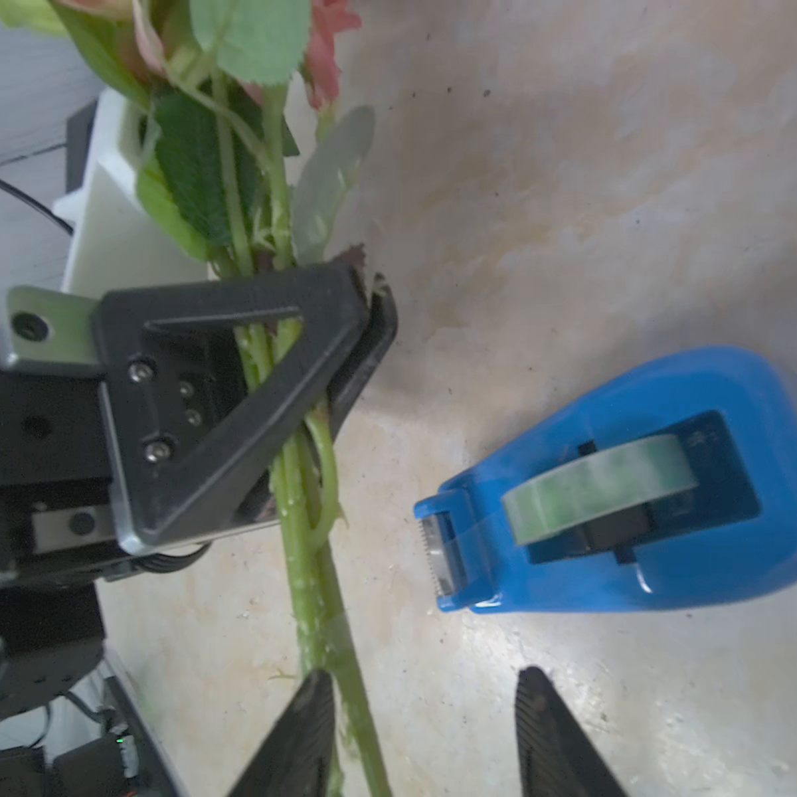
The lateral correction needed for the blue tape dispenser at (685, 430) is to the right.
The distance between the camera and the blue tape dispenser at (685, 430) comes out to 4.0 in.
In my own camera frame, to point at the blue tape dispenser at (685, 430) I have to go up.
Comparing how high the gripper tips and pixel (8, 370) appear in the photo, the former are lower.
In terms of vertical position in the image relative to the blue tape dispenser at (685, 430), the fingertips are further down.
